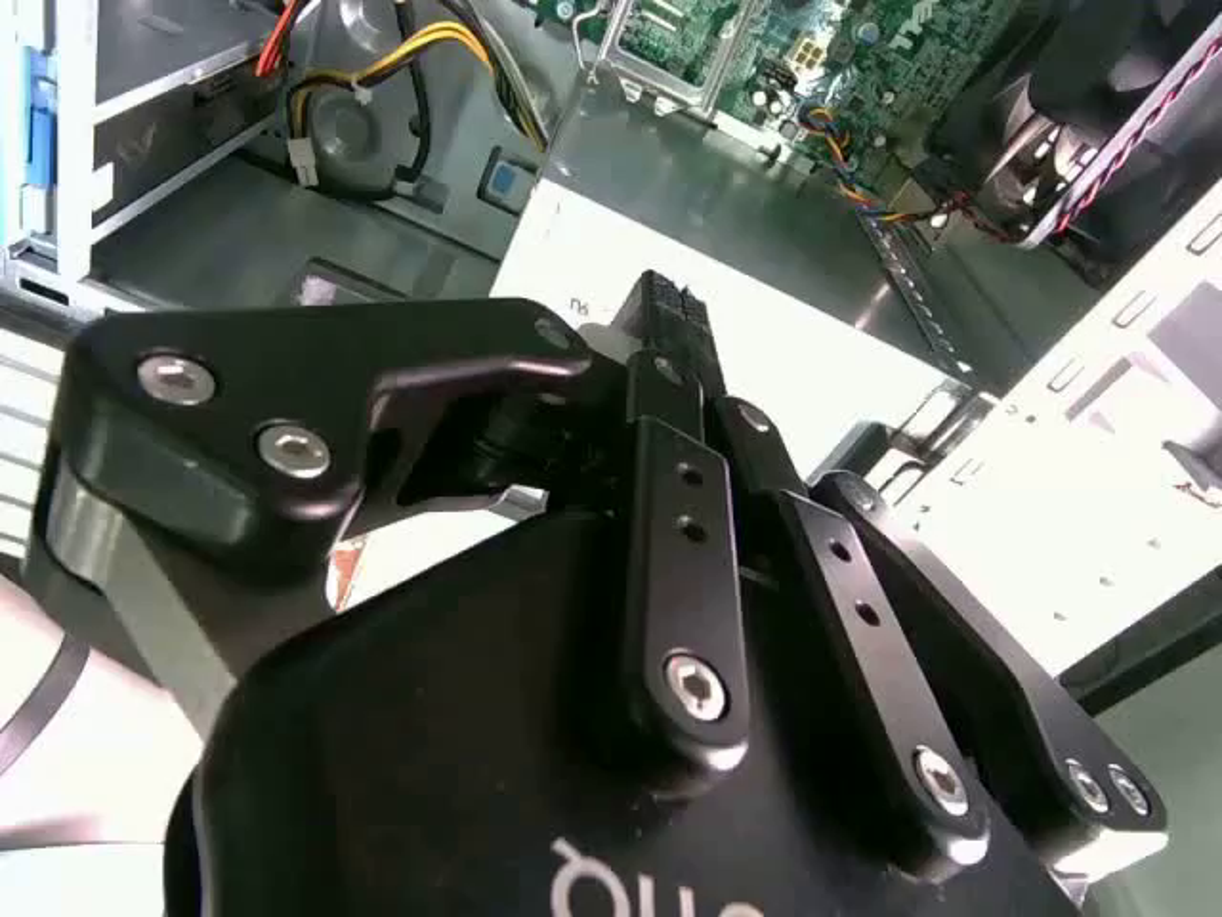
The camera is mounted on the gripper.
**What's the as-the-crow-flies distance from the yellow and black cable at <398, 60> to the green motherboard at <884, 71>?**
18.8 cm.

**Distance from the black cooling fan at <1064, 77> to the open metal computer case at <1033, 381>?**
8.5 cm.

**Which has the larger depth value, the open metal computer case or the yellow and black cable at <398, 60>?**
The yellow and black cable.

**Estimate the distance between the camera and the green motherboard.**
29.9 cm.

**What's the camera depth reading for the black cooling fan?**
20.5 cm.

